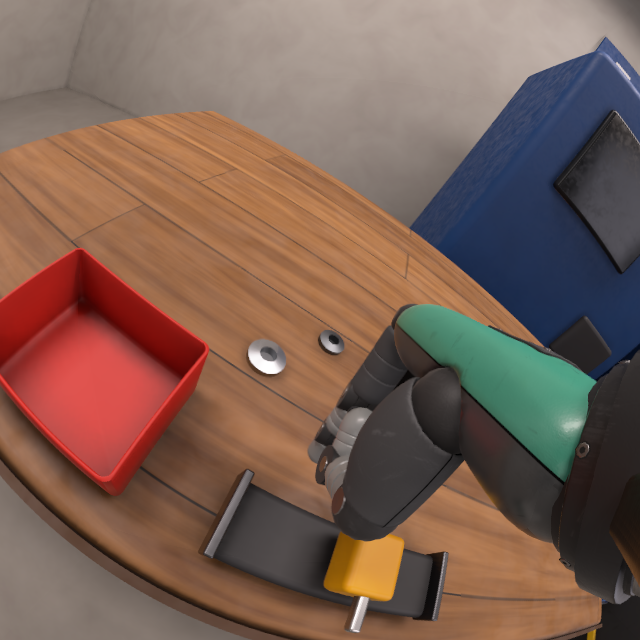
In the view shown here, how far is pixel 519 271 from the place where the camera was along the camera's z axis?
1.081 metres

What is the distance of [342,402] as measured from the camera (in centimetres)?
17.2

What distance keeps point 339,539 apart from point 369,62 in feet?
8.550

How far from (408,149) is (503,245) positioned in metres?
1.420

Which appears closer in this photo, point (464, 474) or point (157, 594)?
point (157, 594)

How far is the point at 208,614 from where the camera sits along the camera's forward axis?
0.471ft

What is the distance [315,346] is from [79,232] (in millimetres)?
344

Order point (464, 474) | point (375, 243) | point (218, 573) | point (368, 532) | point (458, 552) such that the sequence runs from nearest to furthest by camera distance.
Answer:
point (368, 532)
point (218, 573)
point (458, 552)
point (464, 474)
point (375, 243)

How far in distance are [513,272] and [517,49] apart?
188.6cm

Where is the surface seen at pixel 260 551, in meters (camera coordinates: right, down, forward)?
(-0.043, 0.169, 0.178)

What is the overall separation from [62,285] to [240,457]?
228mm

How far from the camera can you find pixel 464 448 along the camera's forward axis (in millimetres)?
77

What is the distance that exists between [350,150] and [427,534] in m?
2.484

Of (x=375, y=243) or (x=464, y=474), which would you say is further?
(x=375, y=243)

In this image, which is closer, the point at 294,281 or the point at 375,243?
the point at 294,281

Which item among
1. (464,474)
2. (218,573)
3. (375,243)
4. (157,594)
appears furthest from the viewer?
(375,243)

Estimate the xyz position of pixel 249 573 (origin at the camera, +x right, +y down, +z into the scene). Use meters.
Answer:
(-0.051, 0.185, 0.167)

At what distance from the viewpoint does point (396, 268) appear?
25.90 inches

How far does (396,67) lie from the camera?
1685mm

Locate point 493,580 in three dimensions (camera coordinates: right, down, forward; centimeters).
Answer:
(22.9, 34.4, 25.7)

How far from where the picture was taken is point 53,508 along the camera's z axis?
5.46 inches

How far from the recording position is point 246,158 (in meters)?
0.671

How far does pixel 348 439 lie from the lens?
5.94 inches
